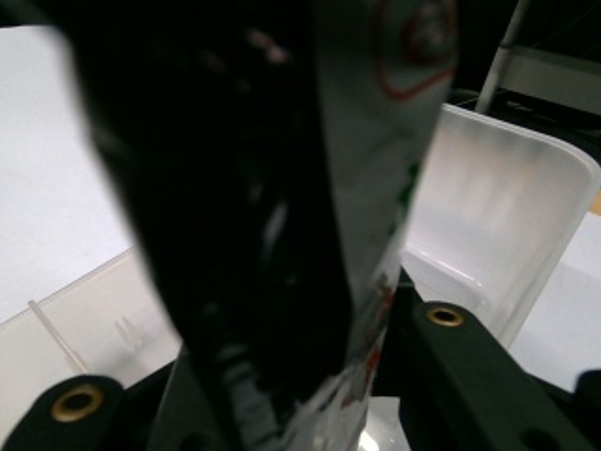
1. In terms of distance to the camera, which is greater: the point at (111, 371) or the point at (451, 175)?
The point at (451, 175)
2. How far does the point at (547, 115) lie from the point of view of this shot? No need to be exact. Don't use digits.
One hundred eighty-two centimetres
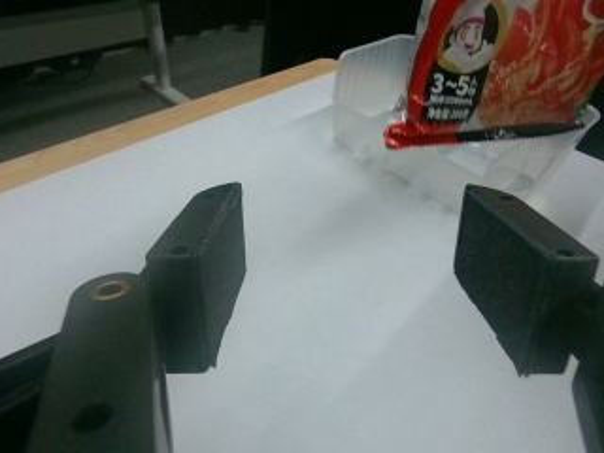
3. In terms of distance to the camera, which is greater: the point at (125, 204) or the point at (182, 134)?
The point at (182, 134)
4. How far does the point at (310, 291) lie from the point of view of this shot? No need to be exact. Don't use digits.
Thirty-one centimetres
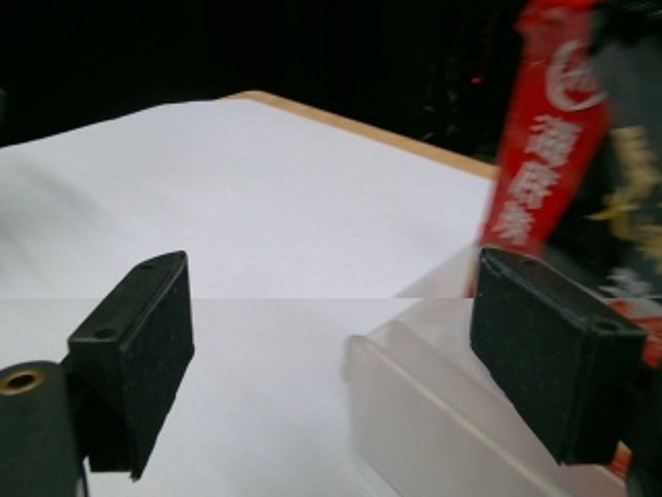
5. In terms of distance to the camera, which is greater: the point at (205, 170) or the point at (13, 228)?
The point at (205, 170)
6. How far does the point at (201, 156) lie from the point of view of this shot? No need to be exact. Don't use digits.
Fifty-one centimetres
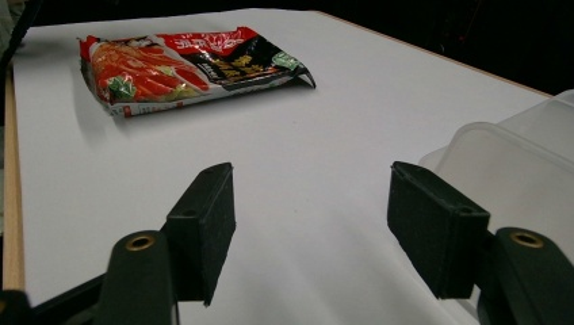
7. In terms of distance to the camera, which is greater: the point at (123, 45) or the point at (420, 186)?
The point at (123, 45)
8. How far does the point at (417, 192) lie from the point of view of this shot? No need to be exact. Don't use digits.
Eight centimetres
